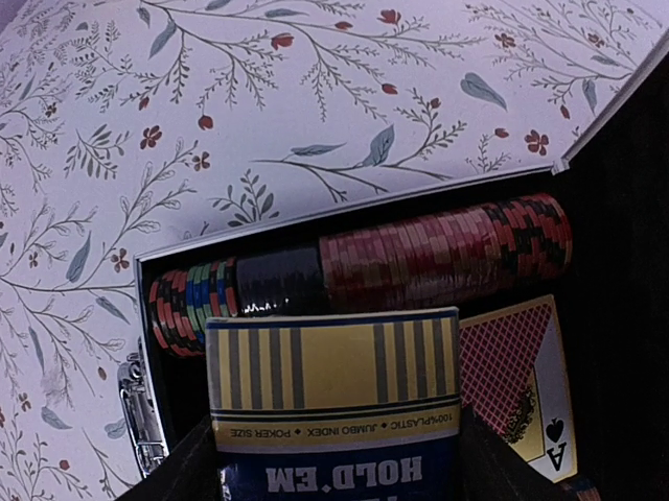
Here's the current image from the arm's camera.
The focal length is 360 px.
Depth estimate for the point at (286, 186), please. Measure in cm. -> 18.4
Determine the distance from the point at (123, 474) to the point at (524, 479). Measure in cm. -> 21.4
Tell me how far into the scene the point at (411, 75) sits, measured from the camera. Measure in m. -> 0.193
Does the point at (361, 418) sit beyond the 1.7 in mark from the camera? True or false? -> True.
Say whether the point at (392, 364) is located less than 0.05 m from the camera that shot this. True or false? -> False.
